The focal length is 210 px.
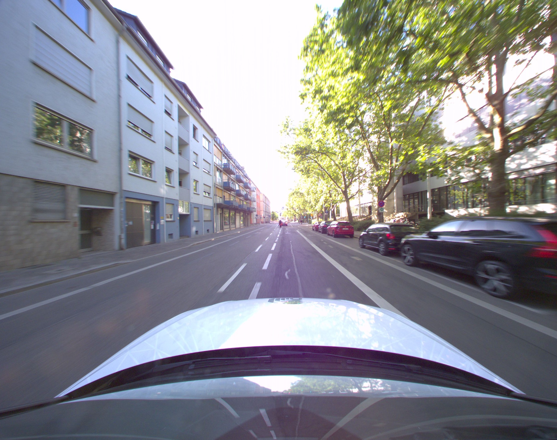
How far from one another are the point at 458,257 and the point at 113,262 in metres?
11.8

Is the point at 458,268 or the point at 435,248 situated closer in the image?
the point at 458,268

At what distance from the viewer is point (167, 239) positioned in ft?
52.4

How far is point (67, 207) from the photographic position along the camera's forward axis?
8.75 meters

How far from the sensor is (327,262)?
7614 mm

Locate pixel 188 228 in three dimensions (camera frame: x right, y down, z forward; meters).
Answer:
(-9.03, 0.96, 20.04)

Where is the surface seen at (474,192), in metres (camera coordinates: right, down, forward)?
(8.71, -1.16, 9.46)

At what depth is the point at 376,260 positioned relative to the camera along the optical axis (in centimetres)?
790

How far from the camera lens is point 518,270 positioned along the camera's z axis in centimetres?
379

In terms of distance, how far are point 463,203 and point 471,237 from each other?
26.4 m

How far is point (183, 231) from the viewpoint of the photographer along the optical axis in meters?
20.1

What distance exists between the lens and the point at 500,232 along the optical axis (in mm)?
4295

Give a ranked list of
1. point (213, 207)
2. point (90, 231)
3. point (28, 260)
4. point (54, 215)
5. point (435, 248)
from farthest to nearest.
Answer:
point (213, 207) → point (90, 231) → point (54, 215) → point (28, 260) → point (435, 248)

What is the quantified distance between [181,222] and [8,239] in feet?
43.4

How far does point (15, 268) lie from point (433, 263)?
13379mm

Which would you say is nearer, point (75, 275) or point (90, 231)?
point (75, 275)

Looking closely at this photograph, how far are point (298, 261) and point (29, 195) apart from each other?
9.92m

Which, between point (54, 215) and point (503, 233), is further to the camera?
point (54, 215)

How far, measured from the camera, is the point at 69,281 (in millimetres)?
5972

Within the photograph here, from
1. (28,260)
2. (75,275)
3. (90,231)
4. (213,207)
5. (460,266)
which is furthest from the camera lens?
(213,207)

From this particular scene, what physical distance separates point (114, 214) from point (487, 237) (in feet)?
49.9

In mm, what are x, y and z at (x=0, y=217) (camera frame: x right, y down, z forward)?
(-9021, -33, 6658)

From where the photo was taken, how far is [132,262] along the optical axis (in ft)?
30.1
